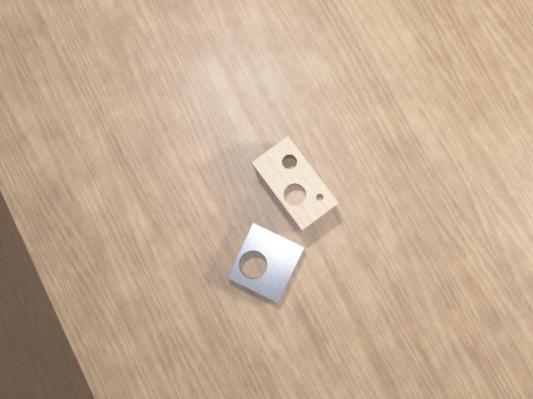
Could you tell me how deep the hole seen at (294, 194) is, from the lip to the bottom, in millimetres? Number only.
21
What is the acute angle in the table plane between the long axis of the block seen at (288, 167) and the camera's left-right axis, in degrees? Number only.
54
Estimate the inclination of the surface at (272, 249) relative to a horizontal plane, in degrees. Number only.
0
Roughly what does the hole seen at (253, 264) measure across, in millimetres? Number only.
42
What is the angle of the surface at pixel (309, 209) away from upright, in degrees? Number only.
90
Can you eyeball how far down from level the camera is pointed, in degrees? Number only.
85
